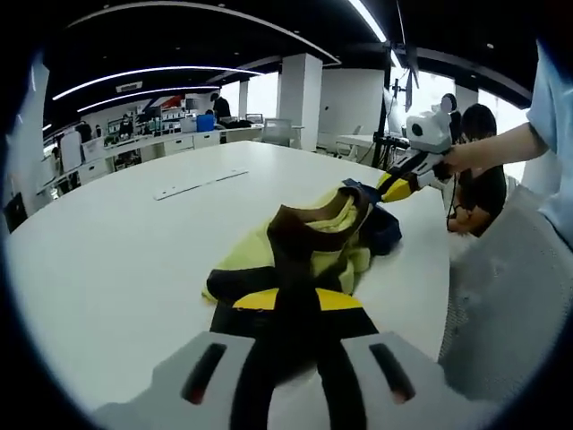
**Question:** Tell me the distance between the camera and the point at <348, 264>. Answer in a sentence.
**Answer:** The point at <348, 264> sits about 19.6 cm away.

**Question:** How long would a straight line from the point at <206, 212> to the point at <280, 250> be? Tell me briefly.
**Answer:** Around 25.0 cm, point to point.

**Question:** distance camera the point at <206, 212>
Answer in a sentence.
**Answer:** I'd say 33.8 cm.

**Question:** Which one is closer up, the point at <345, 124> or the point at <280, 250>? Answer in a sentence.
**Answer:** It looks like the point at <280, 250> is nearer.

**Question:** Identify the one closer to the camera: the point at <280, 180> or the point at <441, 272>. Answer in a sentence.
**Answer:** The point at <441, 272> is in front.

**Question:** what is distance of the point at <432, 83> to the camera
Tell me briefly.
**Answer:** Approximately 269.1 cm.

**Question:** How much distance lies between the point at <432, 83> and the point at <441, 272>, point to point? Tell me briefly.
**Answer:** Around 487.9 cm, point to point.

